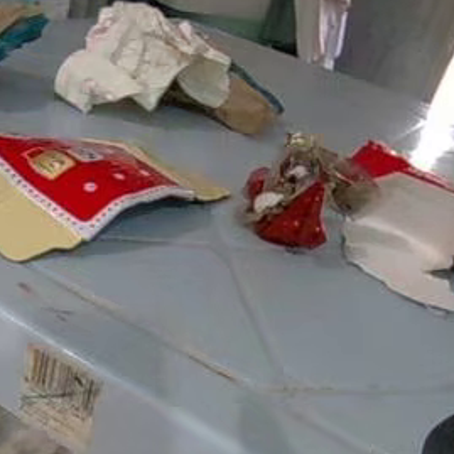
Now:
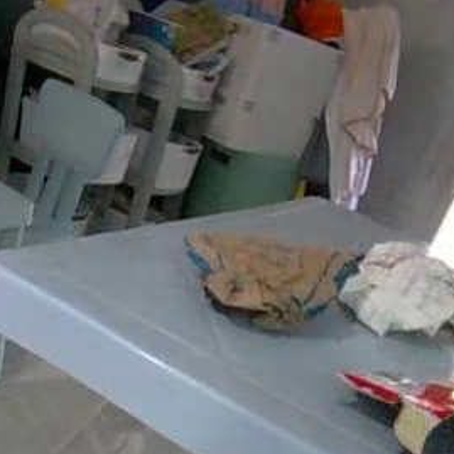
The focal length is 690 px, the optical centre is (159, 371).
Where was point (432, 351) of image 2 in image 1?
[159, 130]
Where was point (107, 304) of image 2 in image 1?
out of view
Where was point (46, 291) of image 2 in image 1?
out of view
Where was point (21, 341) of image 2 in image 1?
out of view
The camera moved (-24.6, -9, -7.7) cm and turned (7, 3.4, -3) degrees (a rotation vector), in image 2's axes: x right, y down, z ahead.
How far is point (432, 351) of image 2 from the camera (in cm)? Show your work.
Match in image 1: (159, 130)
Lens distortion: small
Without the rotation = (159, 130) rotated by (-7, -3.4, 3) degrees = (129, 220)
Parallax in x = 129 - 432 = -303 px
Pixels from centre = 129 - 159 = -30 px
Depth = (focal length · move right - pixels from centre · move ahead) / parallax = (690 · (-24.6) - (-30) · (-7.7)) / (-303) = (-16974 - 231) / (-303) = -17205 / (-303) = 56.8 cm
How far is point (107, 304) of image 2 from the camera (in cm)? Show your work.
Match in image 1: out of view, so can't triangulate
Depth by eye ≈ 43.8 cm
